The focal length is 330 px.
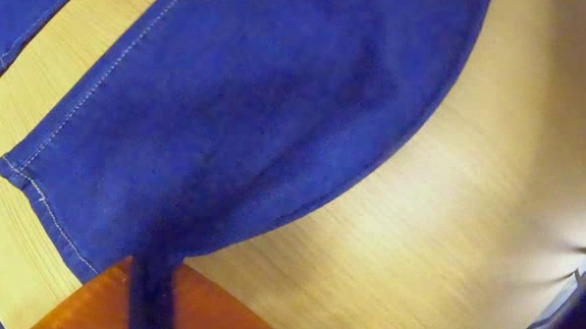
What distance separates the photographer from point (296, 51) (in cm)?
15.9

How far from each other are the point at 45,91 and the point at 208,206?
0.502 ft

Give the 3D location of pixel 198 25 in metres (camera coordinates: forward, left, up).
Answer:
(0.166, 0.050, 0.090)

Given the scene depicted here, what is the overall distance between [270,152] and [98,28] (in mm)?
158

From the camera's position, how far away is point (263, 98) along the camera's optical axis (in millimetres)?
157

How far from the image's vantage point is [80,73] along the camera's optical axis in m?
0.171

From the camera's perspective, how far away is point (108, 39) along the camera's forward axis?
17.4cm

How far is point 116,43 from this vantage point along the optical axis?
170 mm

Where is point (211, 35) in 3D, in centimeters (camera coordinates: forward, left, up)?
(16.4, 4.2, 8.2)

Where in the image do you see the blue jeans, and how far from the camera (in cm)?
(297, 39), 16.0 cm

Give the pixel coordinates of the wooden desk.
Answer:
[480, 170]

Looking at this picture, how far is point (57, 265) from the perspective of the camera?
0.498ft

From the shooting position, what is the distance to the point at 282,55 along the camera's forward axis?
15.9 cm

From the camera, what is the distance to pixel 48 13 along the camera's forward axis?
183mm
